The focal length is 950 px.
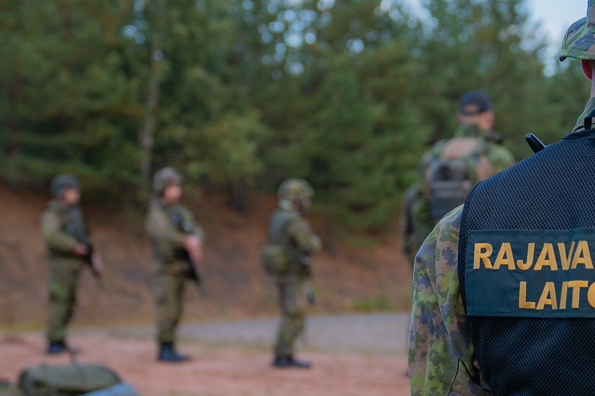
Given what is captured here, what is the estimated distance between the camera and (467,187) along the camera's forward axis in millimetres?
7574

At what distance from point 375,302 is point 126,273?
247 inches

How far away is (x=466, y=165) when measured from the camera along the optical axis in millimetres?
7558

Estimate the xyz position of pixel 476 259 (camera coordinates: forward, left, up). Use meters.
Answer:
(2.02, -0.39, -0.13)

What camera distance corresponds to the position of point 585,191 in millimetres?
1881

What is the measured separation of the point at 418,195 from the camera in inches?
371

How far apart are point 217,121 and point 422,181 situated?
17.2m

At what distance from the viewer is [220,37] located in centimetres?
2438

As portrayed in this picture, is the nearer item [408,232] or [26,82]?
[408,232]

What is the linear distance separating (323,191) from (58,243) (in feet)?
53.1

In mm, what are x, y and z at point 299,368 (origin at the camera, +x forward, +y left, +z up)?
(11323, -41, -2016)

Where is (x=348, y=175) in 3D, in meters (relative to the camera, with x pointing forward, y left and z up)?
(26.56, -1.44, 0.64)

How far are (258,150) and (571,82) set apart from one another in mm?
20003

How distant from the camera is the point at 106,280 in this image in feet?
78.3

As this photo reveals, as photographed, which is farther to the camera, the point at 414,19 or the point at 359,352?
the point at 414,19

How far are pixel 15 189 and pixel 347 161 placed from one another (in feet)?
28.5

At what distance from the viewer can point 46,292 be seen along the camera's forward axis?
22452 millimetres

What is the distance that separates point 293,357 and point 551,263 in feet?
32.9

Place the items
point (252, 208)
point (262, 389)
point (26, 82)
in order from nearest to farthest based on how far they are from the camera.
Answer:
point (262, 389) → point (26, 82) → point (252, 208)

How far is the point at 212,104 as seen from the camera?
2485 centimetres

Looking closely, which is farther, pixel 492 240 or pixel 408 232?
pixel 408 232

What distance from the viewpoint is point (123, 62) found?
24.1 meters

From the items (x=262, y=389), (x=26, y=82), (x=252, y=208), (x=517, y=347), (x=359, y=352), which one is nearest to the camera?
(x=517, y=347)
